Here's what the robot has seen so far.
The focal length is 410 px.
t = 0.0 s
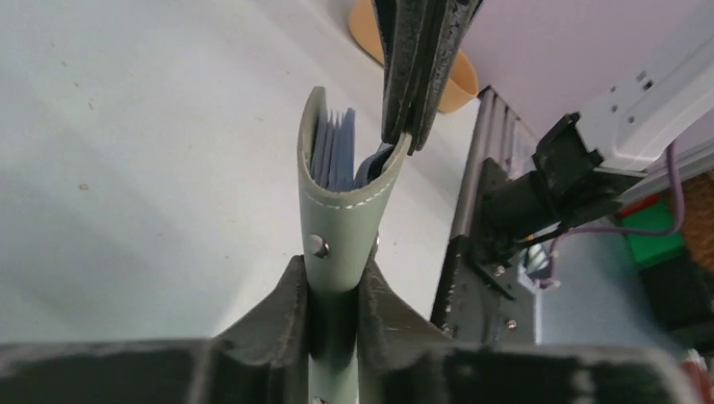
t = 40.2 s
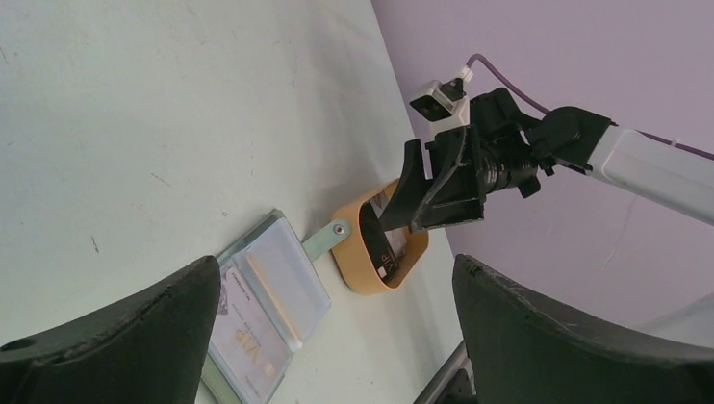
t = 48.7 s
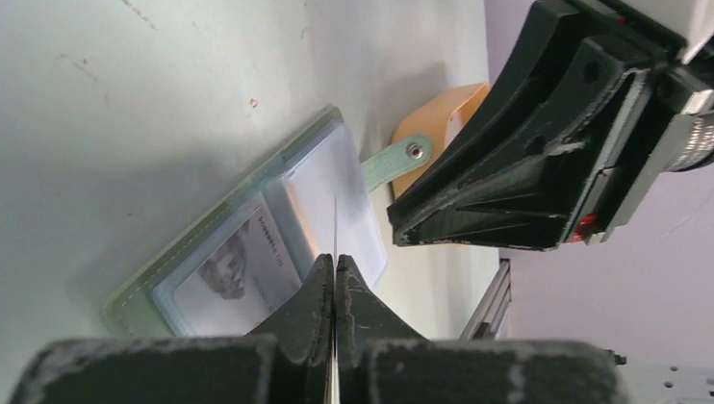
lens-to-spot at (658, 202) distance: 609 mm
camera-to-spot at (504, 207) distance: 196 mm
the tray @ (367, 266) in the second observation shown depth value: 410 mm
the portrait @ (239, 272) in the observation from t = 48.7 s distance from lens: 153 mm
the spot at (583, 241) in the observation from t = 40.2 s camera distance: 729 mm
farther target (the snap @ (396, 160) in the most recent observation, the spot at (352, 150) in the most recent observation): the snap @ (396, 160) in the most recent observation
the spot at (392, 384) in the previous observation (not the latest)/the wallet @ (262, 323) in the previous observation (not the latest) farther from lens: the spot at (392, 384) in the previous observation (not the latest)
